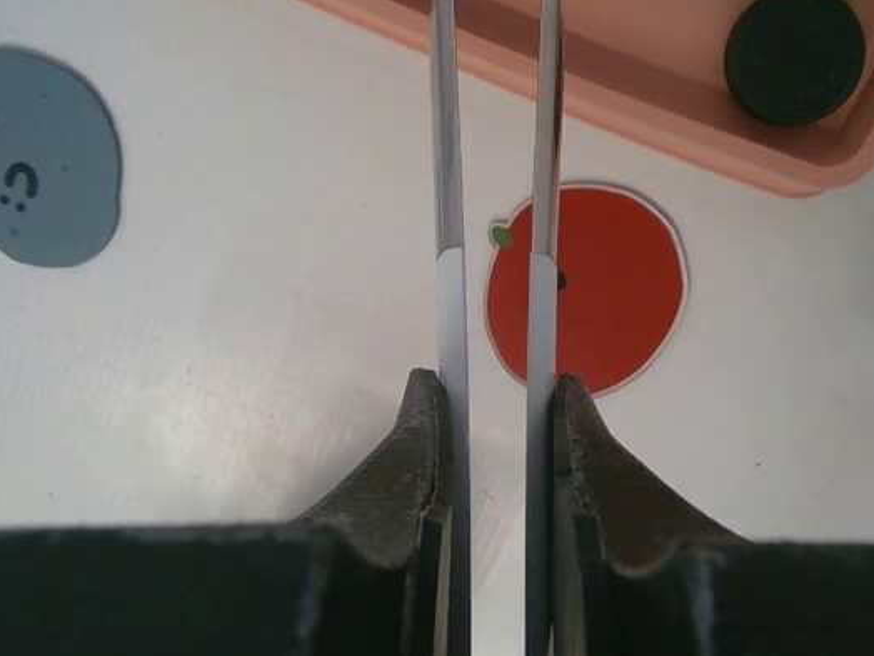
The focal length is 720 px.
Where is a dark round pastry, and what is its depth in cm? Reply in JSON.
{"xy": [796, 47], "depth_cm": 24.4}
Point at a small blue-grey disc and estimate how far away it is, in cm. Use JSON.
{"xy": [25, 131], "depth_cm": 29.5}
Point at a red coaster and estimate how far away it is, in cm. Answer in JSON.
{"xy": [619, 247], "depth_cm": 28.8}
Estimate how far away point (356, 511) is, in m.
0.079
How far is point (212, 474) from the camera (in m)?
0.323
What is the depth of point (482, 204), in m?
0.290
